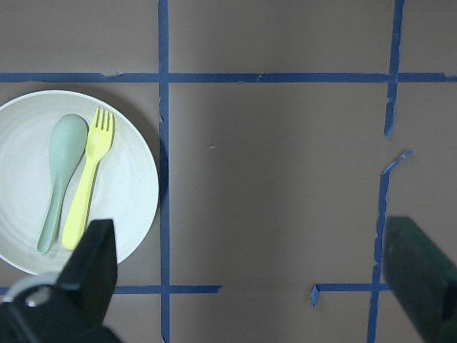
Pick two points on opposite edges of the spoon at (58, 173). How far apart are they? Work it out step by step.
Real size ≈ 15.4 cm
Edge pixels: (38, 250), (75, 115)
Size in pixels = √((75 - 38)² + (250 - 115)²) = 140 px
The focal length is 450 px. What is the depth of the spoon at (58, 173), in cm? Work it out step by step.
Distance = focal length × real size / size in pixels = 450 × 15.4 / 140 = 49.5 cm
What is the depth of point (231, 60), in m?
0.46
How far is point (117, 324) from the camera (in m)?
0.51
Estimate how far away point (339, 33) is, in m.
0.45
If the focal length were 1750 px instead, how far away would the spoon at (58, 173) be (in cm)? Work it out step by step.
Distance = focal length × real size / size in pixels = 1750 × 15.4 / 140 = 192.5 cm
